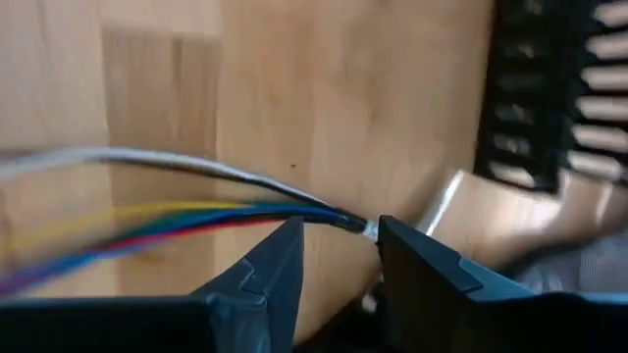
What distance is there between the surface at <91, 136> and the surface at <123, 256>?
5.6 centimetres.

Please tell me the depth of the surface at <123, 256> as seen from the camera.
14.6 centimetres.

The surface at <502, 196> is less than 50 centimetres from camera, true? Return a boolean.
True

